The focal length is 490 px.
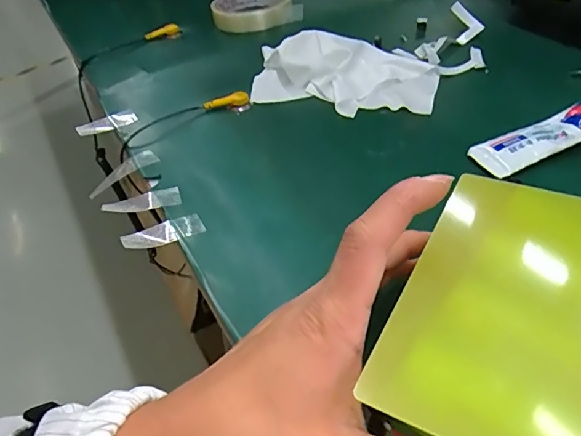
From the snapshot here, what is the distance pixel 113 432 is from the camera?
190mm

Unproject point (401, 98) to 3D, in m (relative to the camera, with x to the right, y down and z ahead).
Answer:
(0.099, -0.106, 0.434)

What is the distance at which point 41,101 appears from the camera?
2024mm

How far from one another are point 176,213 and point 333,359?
20.0 cm

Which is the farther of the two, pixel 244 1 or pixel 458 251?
pixel 244 1

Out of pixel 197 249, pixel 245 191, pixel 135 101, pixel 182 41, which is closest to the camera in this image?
pixel 197 249

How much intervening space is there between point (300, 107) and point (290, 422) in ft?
1.070

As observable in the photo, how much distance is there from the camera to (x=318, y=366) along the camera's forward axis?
0.183 meters

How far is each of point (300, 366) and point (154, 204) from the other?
21.2 centimetres

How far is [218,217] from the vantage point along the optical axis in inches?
13.37

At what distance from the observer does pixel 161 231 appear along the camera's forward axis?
1.093 feet

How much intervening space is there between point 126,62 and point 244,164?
0.870 feet

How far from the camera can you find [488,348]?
17.9cm

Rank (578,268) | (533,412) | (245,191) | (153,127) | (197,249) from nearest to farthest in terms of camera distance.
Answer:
(533,412) < (578,268) < (197,249) < (245,191) < (153,127)

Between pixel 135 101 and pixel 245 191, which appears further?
pixel 135 101

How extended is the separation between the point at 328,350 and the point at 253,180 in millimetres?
215

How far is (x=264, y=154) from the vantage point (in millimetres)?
409

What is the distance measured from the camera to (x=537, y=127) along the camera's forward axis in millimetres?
369

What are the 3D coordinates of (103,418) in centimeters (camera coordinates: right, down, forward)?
(-7.5, 8.0, 19.4)

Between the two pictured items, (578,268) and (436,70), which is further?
(436,70)

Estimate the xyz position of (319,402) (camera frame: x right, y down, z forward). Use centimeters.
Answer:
(1.1, 6.7, 17.8)

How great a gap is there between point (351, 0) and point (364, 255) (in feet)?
1.625

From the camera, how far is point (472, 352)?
0.584 ft
